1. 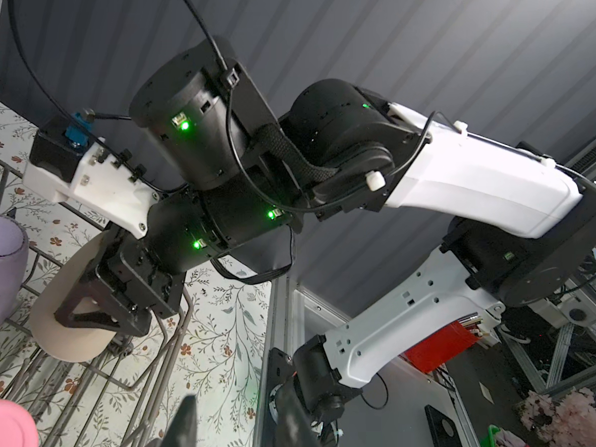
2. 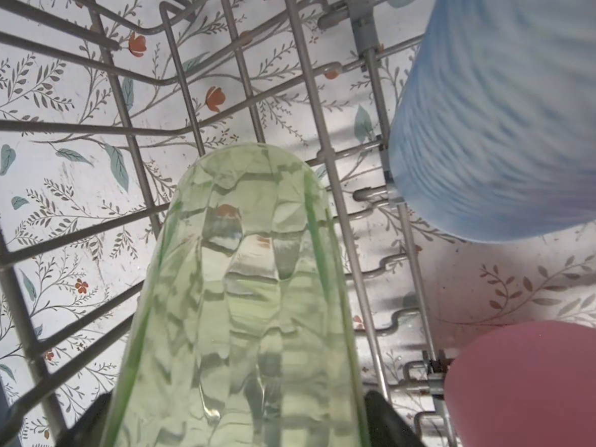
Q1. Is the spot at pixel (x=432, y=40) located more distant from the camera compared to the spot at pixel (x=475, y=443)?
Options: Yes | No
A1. No

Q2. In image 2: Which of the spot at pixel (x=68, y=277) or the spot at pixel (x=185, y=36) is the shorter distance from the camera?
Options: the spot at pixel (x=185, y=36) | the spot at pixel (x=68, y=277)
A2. the spot at pixel (x=185, y=36)

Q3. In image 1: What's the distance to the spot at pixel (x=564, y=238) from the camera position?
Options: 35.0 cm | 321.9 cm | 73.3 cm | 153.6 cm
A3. 35.0 cm

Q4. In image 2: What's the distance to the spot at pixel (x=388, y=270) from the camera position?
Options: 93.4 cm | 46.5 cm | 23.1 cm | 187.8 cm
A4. 23.1 cm

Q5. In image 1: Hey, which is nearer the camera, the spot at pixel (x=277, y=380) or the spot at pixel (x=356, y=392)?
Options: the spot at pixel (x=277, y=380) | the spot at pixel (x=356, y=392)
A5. the spot at pixel (x=356, y=392)

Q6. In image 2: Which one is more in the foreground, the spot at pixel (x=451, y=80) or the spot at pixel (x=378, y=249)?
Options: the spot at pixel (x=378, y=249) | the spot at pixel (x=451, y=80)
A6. the spot at pixel (x=451, y=80)

